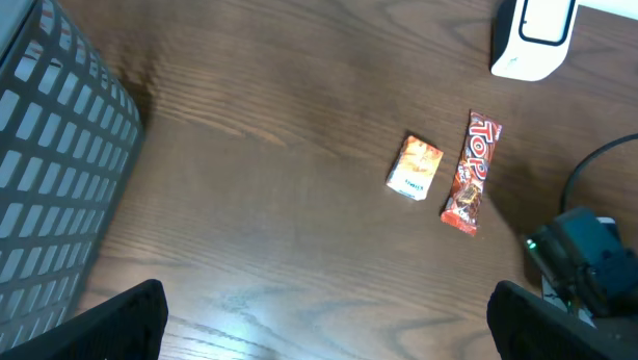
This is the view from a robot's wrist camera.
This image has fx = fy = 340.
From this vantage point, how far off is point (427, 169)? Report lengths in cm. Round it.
46

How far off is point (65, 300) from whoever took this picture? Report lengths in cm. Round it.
39

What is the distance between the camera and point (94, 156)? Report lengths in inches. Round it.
13

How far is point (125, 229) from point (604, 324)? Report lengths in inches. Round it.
20

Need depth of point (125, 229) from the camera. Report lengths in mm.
442

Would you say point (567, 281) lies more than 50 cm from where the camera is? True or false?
False.

